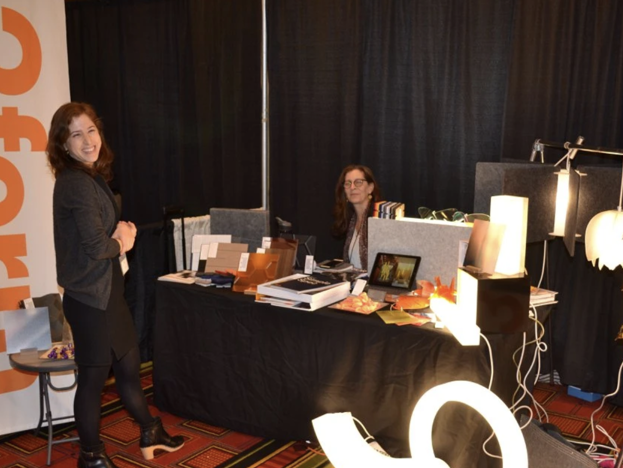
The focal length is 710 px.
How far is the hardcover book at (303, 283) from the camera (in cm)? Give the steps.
Edges: (274, 286), (335, 274)
True size ≈ 27.8 cm
Size in the image = √((335 - 274)² + (286 - 274)²) = 62 px
Distance = focal length × true size / size in the image = 710 × 27.8 / 62 = 318.4 cm
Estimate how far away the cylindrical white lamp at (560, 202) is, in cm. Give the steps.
Edges: (563, 169), (559, 236)
True size ≈ 26.4 cm
Size in the image = √((563 - 559)² + (236 - 169)²) = 67 px
Distance = focal length × true size / size in the image = 710 × 26.4 / 67 = 279.8 cm
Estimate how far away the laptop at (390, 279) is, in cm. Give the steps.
Edges: (367, 279), (415, 279)
True size ≈ 21.4 cm
Size in the image = 415 - 367 = 48 px
Distance = focal length × true size / size in the image = 710 × 21.4 / 48 = 316.5 cm
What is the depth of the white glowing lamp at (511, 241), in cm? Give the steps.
Edges: (509, 195), (506, 275)
True size ≈ 28.7 cm
Size in the image = √((509 - 506)² + (275 - 195)²) = 80 px
Distance = focal length × true size / size in the image = 710 × 28.7 / 80 = 254.7 cm
